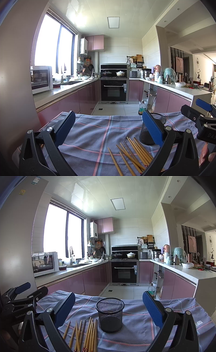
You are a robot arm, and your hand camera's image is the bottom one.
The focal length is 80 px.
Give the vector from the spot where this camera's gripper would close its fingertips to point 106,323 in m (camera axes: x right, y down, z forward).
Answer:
(-0.008, 0.132, 0.090)

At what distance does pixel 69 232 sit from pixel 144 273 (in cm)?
234.8

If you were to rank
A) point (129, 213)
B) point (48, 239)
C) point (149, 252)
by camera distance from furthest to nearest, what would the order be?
point (149, 252)
point (129, 213)
point (48, 239)

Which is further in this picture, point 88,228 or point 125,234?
point 125,234

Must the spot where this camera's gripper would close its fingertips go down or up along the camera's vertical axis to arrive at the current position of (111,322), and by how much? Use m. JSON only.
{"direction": "down", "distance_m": 0.122}

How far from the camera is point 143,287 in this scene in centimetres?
225.2

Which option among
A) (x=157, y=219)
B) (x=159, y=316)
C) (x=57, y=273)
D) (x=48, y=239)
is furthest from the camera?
(x=157, y=219)

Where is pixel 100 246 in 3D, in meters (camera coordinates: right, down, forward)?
(-0.290, -0.824, 2.886)

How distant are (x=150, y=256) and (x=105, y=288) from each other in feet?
5.83

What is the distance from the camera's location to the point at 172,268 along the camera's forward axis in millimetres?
817

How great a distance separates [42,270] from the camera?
69.7cm

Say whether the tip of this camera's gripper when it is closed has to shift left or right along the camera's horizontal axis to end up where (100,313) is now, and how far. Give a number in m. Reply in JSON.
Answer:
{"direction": "left", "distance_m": 0.025}

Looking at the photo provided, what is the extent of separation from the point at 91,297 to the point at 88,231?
7.975 feet

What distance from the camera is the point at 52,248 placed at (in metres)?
1.32

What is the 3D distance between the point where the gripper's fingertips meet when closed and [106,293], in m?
2.06

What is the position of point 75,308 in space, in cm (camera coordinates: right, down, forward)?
(-15.9, 19.0, 35.0)

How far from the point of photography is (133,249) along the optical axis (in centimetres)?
262.8

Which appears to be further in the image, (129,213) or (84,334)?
(129,213)

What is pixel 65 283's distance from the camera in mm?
826

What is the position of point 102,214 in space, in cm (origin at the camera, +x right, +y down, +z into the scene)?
(-19.9, -179.2, 228.5)

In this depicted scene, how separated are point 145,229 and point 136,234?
400mm

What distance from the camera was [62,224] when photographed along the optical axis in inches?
58.95

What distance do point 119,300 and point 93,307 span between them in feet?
0.56

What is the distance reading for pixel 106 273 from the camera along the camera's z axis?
2359mm

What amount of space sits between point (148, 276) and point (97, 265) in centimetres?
153.9

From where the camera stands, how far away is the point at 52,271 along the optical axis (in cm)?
81.3

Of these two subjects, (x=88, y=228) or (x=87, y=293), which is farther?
(x=88, y=228)
